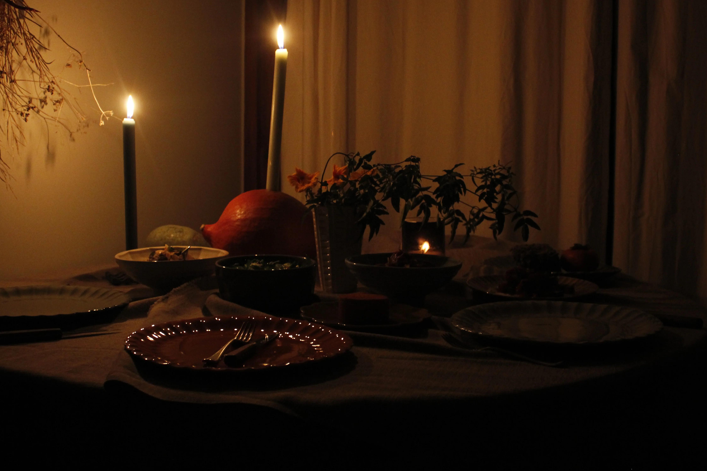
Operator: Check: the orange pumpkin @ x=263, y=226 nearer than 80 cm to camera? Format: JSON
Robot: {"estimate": false}
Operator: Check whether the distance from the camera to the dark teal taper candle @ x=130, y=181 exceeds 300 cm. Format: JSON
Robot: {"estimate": false}
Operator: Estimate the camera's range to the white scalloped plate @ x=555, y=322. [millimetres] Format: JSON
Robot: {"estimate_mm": 999}
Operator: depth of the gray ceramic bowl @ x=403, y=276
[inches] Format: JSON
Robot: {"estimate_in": 42.6}
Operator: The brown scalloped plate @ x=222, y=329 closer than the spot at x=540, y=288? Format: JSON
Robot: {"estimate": true}
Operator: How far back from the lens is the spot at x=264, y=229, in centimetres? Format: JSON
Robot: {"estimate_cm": 136.5}
